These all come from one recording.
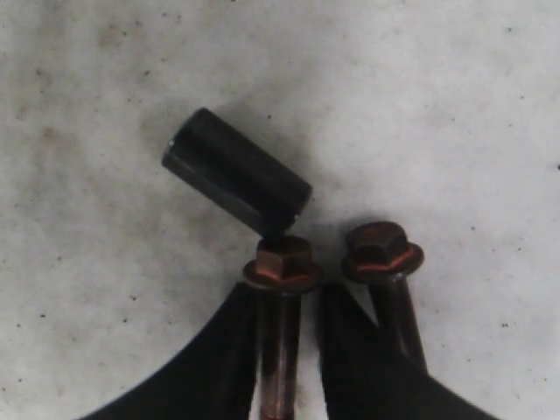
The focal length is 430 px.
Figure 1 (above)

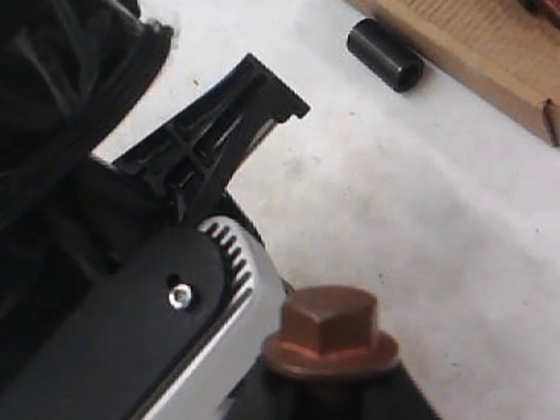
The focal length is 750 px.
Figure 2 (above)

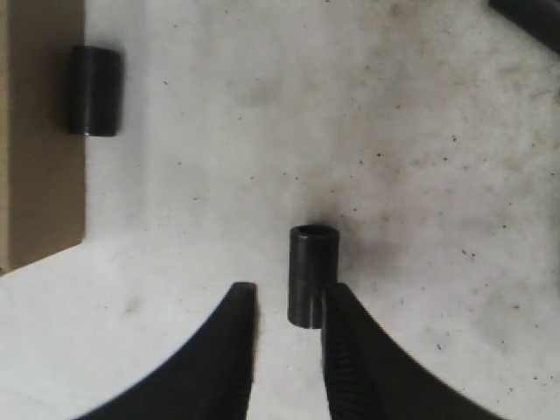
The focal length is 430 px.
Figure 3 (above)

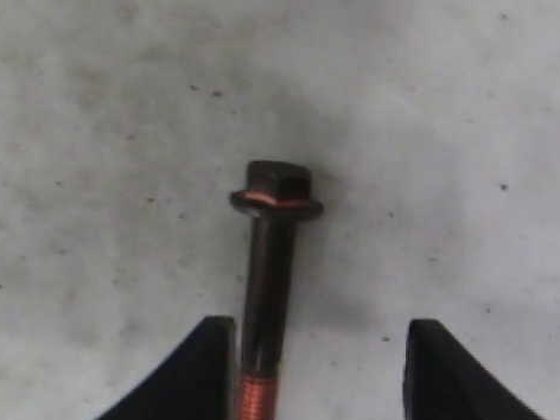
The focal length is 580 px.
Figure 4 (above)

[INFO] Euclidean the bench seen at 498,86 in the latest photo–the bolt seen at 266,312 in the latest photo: 7.4 centimeters
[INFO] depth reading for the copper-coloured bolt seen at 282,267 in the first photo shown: 10.4 centimeters
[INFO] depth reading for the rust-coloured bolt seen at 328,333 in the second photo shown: 10.4 centimeters
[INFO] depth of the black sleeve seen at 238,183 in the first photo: 10.1 centimeters
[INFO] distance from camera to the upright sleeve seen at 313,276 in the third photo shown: 15.3 centimeters
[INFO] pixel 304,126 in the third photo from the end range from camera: 34.3 centimeters
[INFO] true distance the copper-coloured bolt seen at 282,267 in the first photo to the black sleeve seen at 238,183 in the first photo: 2.3 centimeters
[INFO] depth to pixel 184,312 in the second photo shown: 15.8 centimeters
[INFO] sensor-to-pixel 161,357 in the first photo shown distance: 12.4 centimeters
